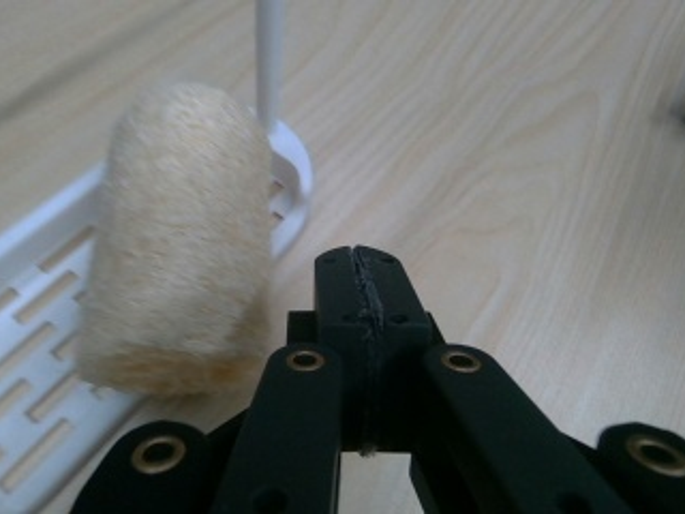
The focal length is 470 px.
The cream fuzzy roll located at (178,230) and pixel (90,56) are 0.135m apart.
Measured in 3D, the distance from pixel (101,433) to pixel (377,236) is 0.113m.
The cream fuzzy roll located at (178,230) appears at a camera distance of 0.115m.
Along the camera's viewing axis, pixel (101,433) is 0.128m out.
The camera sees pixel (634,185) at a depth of 0.215m.
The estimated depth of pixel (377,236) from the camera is 0.179m.
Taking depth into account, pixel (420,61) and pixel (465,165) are 0.066m apart.
